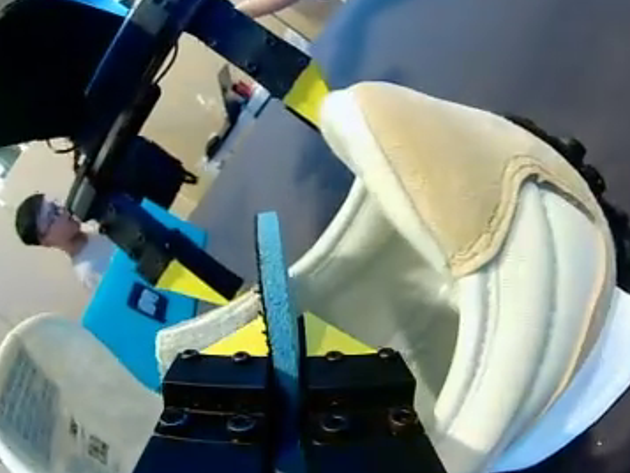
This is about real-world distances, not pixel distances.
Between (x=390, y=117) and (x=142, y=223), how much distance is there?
0.465 feet

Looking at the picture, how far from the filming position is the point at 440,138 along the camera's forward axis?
0.07m

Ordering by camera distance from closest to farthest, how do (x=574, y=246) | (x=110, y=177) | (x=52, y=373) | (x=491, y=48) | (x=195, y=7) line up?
(x=574, y=246)
(x=52, y=373)
(x=195, y=7)
(x=110, y=177)
(x=491, y=48)

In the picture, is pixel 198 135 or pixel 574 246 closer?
pixel 574 246

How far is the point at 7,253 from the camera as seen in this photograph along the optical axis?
1.69 meters

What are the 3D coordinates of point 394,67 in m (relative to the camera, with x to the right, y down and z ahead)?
(0.088, -0.178, 0.366)

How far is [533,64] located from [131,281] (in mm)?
517

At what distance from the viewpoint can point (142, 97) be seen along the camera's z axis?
0.15 metres

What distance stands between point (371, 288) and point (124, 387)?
0.10 m

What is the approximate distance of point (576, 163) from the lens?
7.8cm

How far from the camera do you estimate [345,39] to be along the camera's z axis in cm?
59.0

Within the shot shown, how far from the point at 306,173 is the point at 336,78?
19.1 cm

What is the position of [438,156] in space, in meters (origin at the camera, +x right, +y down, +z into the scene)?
(0.022, -0.014, 0.064)

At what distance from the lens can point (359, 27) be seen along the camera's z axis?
0.56 metres

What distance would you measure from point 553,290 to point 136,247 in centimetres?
16.8

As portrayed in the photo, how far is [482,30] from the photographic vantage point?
0.828ft

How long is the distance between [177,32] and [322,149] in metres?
0.31

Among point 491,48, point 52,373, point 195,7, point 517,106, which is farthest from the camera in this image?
point 491,48

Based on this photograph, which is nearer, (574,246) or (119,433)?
(574,246)

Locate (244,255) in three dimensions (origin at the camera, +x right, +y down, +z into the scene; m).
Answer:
(-0.089, 0.025, 0.470)

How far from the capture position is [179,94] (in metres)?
2.00

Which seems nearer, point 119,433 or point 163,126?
point 119,433

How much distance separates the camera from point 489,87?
221mm
